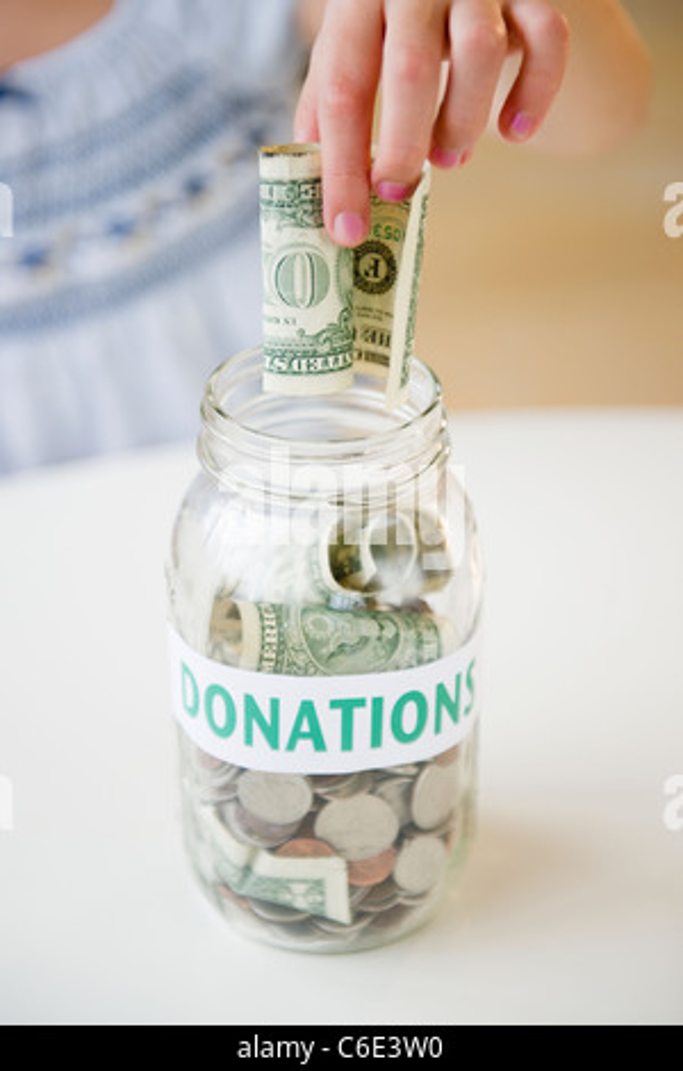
Question: What's the grasp width for the silver coin located at (358, 826), in mm?
Answer: 23

Question: Set the gripper width for the glass jar located at (324, 661): how wide is it, in mm?
Answer: 86

Question: Is the jar mouth opening or the glass jar located at (324, 661) the larger object?
Answer: glass jar

Question: Estimate the real-world distance between the jar mouth opening located at (317, 413) and the glass jar located at (324, 661). Answer in mm.
Answer: 118

Question: Can you tell me whether the jar mouth opening or the glass jar located at (324, 661) is closer to the camera?
Answer: glass jar

Question: Say the depth of the dollar bill located at (303, 279). Answer in mm.
Answer: 526

Question: Length of the straight line joining the dollar bill located at (303, 279) and the pile of coins located at (328, 846), in mm?
Answer: 161

Question: Say the depth of the pile of coins. Answer in mm.
Answer: 537

